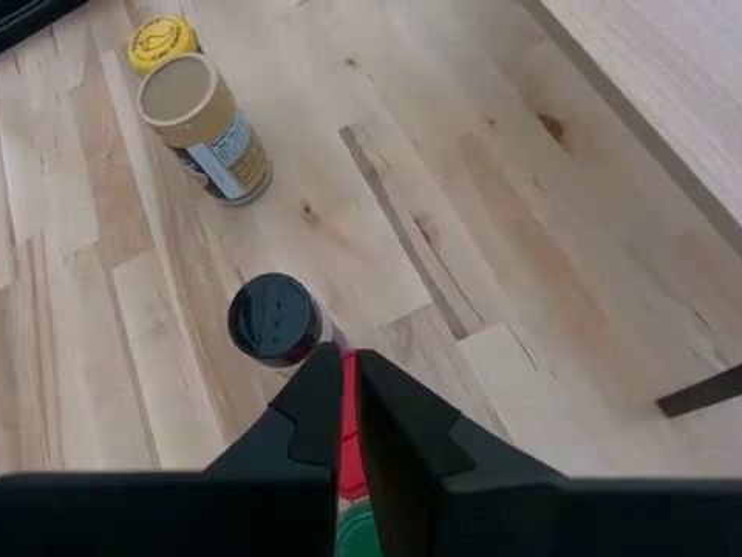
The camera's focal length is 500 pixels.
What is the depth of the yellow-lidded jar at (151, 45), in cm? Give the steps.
Physical size ≈ 4.9 cm
Endpoints: (129, 56), (192, 28)
Size in the image = sqrt((192 - 129)^2 + (56 - 28)^2) = 69 px
Depth = focal length * physical size / size in the image = 500 * 4.9 / 69 = 35.5 cm
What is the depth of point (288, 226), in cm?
39.4
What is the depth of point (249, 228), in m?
0.40
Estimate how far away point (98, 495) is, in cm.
3.5
